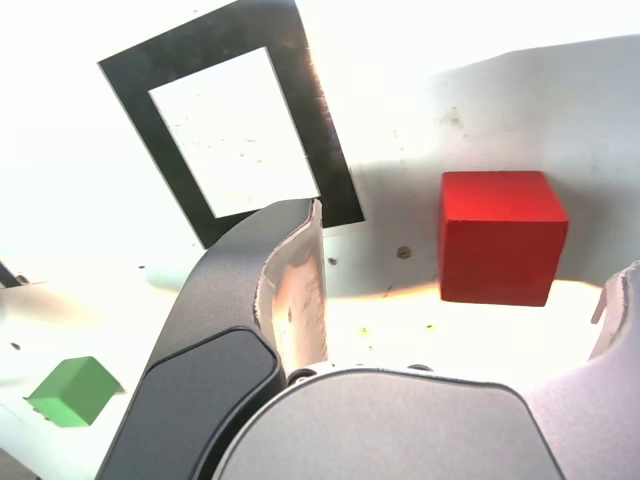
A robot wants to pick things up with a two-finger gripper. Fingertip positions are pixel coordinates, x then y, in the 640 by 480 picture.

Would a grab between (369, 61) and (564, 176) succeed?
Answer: No

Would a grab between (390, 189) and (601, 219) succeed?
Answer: Yes

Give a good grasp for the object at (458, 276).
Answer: [[400, 177], [568, 272]]

